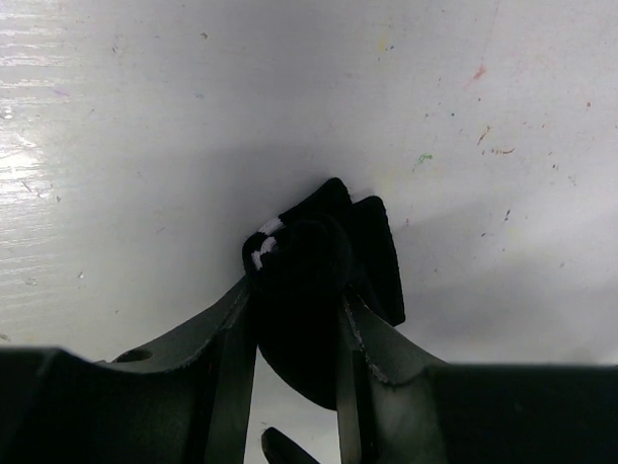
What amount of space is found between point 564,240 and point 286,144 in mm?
188

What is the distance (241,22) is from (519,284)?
210 mm

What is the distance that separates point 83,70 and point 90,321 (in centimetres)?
8.7

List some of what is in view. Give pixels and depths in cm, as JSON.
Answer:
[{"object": "black rolled sock", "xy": [300, 277], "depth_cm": 12.8}]

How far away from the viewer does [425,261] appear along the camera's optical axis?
0.643 feet

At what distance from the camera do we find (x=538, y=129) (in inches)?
7.19

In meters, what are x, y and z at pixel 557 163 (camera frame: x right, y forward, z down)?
(0.126, 0.199, -0.035)

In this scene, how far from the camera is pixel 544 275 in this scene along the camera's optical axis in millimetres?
242

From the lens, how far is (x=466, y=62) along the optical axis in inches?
6.01

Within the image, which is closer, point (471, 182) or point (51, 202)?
point (51, 202)

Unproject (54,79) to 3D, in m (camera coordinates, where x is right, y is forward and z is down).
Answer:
(-0.069, 0.108, -0.042)

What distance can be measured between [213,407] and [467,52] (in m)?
0.149

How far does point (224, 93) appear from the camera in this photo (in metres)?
0.126

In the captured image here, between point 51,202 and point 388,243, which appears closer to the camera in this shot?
point 51,202

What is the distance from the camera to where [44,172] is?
118mm

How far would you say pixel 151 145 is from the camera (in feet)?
0.411

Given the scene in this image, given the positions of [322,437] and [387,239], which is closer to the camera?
[387,239]

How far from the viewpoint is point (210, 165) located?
13.5 cm
